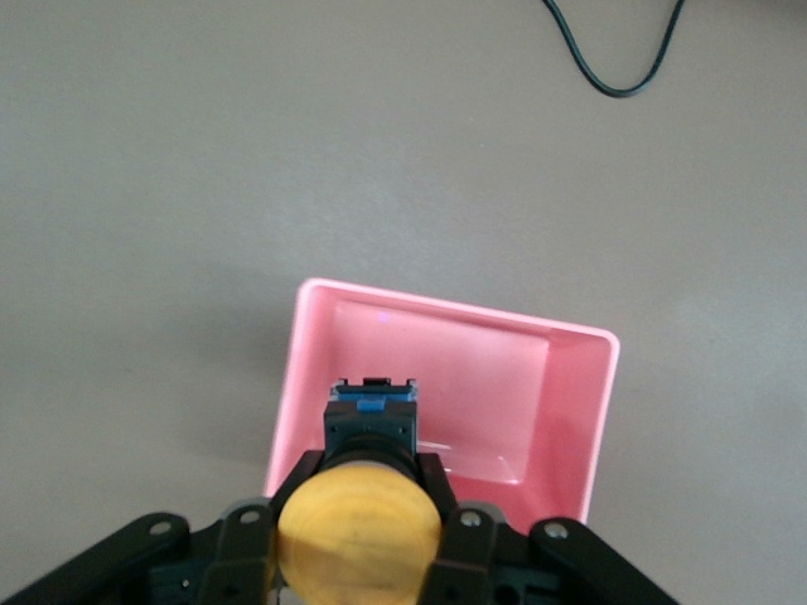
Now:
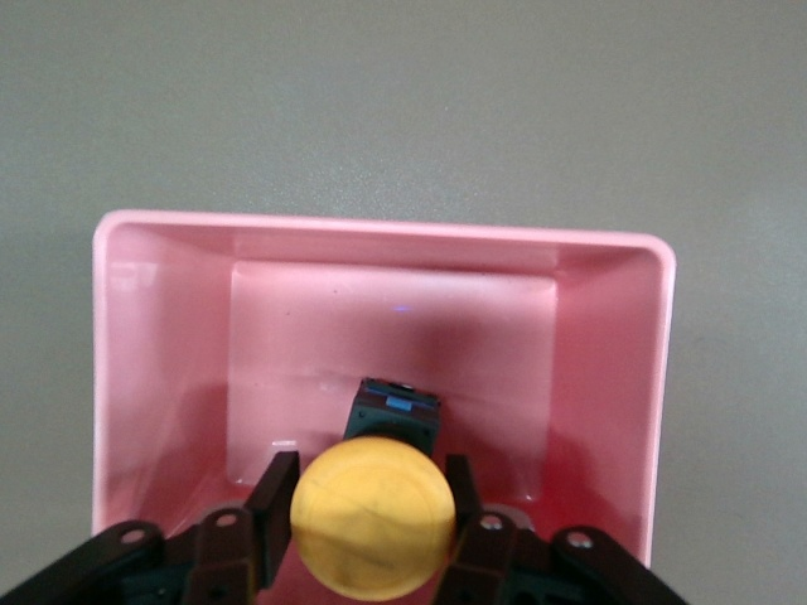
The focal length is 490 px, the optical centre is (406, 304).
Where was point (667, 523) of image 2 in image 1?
[601, 510]
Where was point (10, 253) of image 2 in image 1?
[182, 274]
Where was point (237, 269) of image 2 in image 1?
[339, 306]
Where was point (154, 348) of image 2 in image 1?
[307, 357]
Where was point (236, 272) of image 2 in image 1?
[338, 308]
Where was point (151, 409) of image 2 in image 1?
[300, 394]
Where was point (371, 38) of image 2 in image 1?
[448, 166]
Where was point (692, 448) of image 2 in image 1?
[623, 461]
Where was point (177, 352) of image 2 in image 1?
[312, 360]
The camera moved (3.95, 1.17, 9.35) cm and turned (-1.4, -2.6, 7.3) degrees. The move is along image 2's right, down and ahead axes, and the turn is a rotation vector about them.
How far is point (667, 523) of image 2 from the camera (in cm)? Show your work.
In image 1: (601, 510)
Lens distortion: small
Without the rotation = (601, 510) rotated by (1.4, 2.6, -7.3) degrees = (650, 472)
Shift in y = 472 − 523 = -51 px
Pixels from centre = 472 − 304 = 168 px
Depth = (focal length × move down − pixels from centre × move ahead) ÷ shift = (490 × 1.17 − 168 × 9.35) ÷ (-51) = (573.3 − 1570.8) ÷ (-51) = -997.5 ÷ (-51) = 19.6 cm
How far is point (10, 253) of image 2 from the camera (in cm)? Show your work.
In image 1: (182, 274)
Lens distortion: small
Without the rotation = (182, 274) rotated by (1.4, 2.6, -7.3) degrees = (205, 290)
Shift in x = 205 − 10 = 195 px
Pixels from centre = 205 − 406 = -201 px
Depth = (focal length × move right − pixels from centre × move ahead) ÷ shift = (490 × 3.95 − (-201) × 9.35) ÷ 195 = (1935.5 − (-1879.35)) ÷ 195 = 3814.85 ÷ 195 = 19.6 cm
